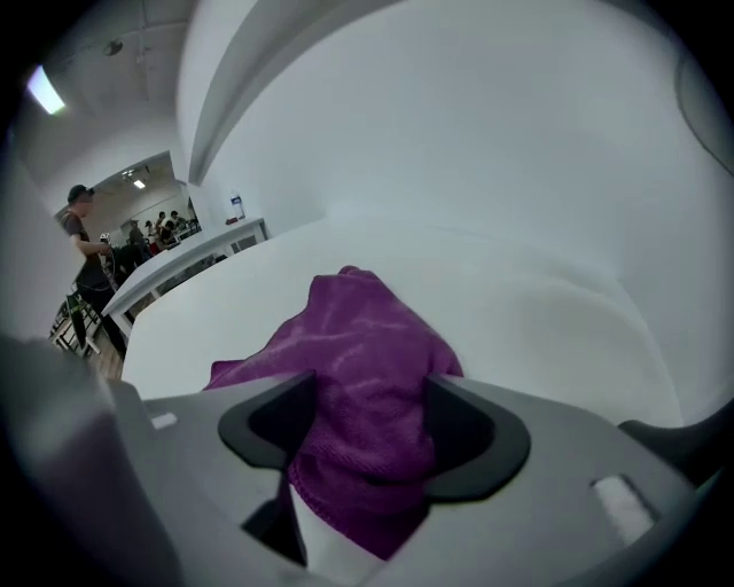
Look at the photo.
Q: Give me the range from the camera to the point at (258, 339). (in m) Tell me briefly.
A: From the viewpoint of this photo, the point at (258, 339) is 0.154 metres away.
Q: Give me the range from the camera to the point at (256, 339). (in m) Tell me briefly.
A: From the viewpoint of this photo, the point at (256, 339) is 0.154 metres away.
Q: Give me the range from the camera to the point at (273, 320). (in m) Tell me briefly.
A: From the viewpoint of this photo, the point at (273, 320) is 0.176 metres away.
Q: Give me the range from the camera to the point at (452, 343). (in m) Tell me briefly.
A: From the viewpoint of this photo, the point at (452, 343) is 0.137 metres away.
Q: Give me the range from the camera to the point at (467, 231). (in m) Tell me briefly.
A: From the viewpoint of this photo, the point at (467, 231) is 0.315 metres away.
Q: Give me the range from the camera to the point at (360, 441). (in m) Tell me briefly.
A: From the viewpoint of this photo, the point at (360, 441) is 0.074 metres away.
